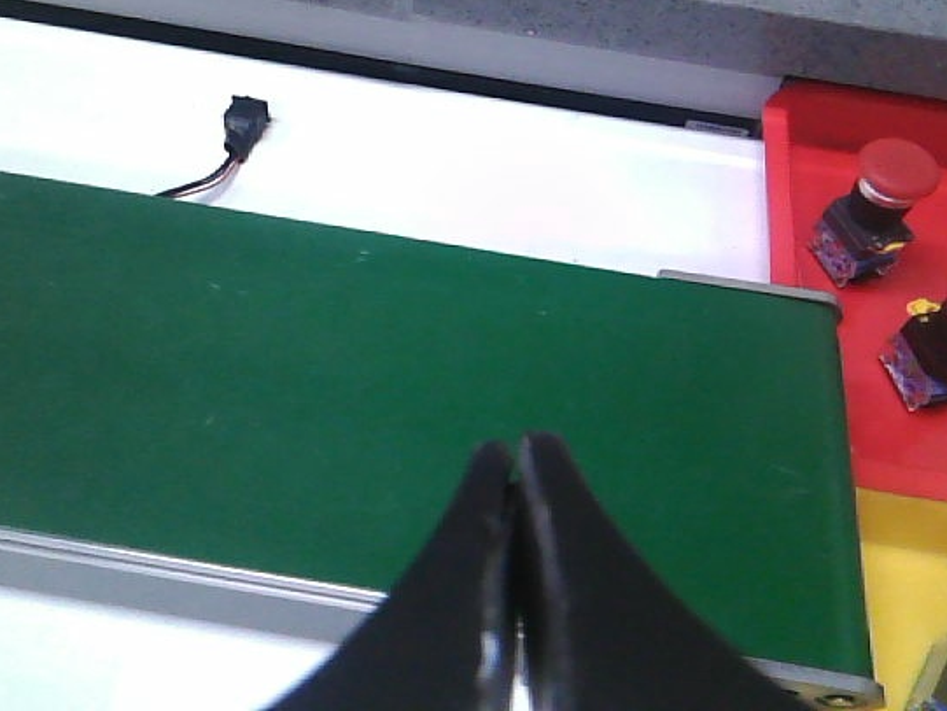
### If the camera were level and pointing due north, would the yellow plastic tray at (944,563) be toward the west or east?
east

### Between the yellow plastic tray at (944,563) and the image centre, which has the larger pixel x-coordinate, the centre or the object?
the object

